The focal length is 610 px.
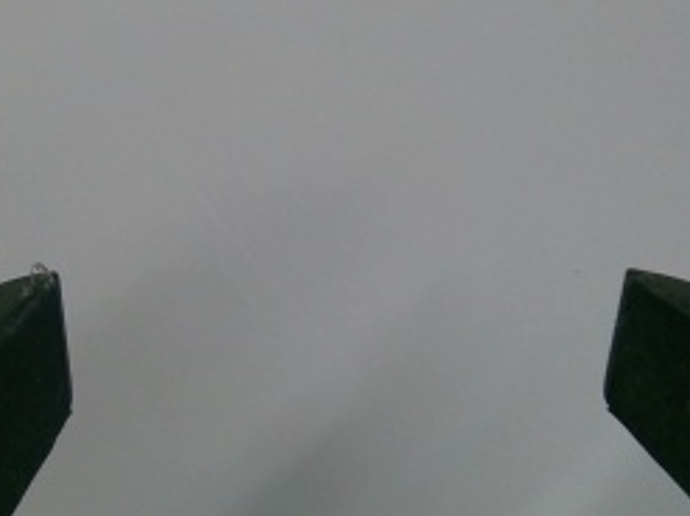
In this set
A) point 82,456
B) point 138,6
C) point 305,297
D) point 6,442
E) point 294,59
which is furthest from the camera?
point 138,6

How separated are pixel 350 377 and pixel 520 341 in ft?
0.160

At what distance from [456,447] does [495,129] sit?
0.405 ft

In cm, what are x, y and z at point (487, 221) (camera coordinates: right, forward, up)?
(4.5, 20.4, 1.2)

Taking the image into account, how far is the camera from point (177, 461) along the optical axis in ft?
0.509

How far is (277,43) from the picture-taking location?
0.274 metres

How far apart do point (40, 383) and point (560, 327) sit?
0.142 meters

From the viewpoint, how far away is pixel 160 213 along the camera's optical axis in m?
0.210

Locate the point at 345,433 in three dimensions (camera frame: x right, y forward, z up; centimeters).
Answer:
(0.0, 16.0, -4.6)

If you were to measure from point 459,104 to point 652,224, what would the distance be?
0.082 m

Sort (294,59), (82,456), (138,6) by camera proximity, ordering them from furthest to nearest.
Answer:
(138,6)
(294,59)
(82,456)

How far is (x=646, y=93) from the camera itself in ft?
0.789

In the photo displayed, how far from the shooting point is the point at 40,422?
79 mm

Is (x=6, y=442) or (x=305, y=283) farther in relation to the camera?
(x=305, y=283)

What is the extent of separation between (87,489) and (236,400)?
0.045 m

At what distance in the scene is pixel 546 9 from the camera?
0.916 feet

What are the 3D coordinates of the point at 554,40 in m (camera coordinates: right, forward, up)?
(0.086, 0.265, 0.091)

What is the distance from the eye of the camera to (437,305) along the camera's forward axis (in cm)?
18.4

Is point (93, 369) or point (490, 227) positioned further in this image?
point (490, 227)

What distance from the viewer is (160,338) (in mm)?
178

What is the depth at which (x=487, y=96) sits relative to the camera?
244mm

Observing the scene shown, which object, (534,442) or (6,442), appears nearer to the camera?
(6,442)

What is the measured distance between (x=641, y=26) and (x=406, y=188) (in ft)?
0.443
